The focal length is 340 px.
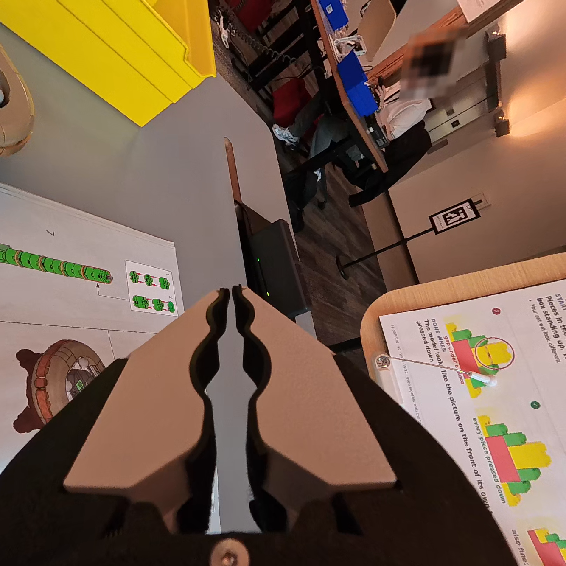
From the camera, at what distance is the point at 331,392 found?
8.5 centimetres

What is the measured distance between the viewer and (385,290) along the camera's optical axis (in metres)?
4.81

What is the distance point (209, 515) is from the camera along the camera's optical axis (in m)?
0.25

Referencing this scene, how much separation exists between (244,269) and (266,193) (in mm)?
203

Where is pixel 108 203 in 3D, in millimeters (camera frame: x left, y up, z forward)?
(159, 71, 299)

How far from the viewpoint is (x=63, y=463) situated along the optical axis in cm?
5.9

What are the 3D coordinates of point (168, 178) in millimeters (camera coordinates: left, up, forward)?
(134, 118, 390)

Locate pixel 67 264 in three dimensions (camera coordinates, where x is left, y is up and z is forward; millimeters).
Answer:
(163, 14, 239)

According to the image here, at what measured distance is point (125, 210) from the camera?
1.030 feet

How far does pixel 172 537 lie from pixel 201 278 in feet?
1.10

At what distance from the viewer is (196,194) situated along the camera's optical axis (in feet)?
1.41

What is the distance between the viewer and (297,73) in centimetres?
408.1

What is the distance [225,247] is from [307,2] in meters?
2.68

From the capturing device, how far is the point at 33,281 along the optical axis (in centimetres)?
21.2

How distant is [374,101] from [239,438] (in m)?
2.26

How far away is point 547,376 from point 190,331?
341 millimetres

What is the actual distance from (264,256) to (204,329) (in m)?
0.38

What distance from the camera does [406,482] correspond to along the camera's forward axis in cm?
6.5
